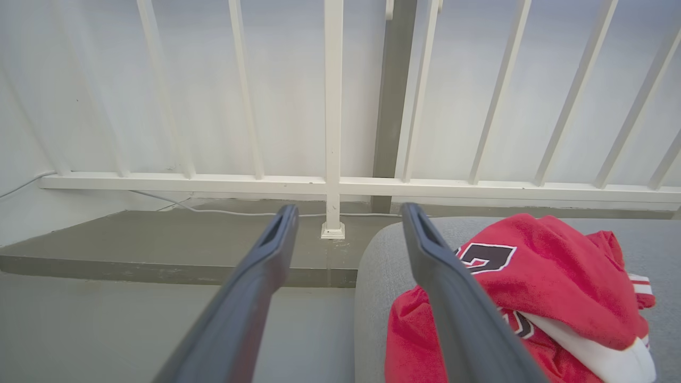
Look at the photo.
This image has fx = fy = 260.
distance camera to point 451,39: 74.4 cm
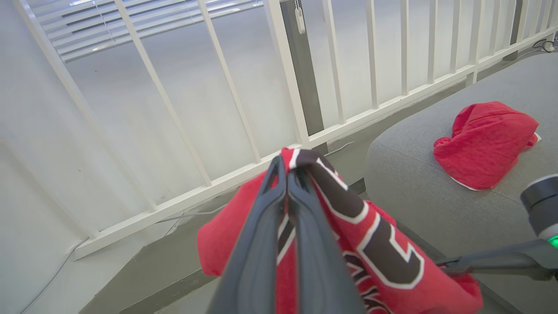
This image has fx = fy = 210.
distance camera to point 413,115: 64.4 cm
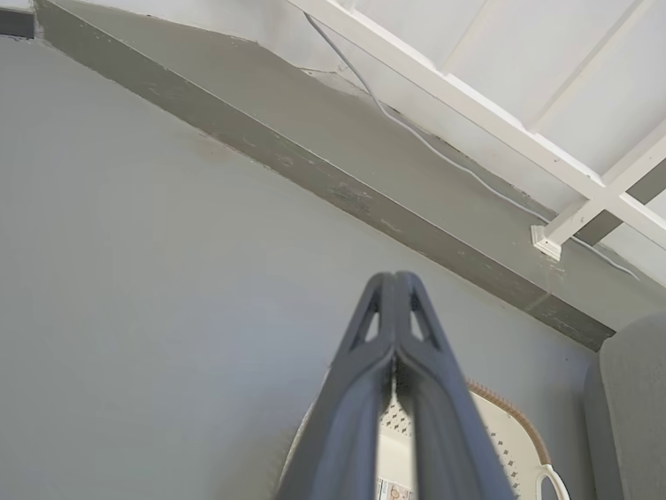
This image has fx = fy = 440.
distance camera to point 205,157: 73.7 cm
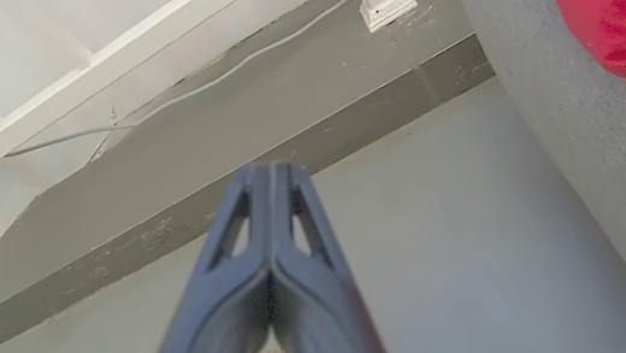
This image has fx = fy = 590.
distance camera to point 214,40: 104.7 cm
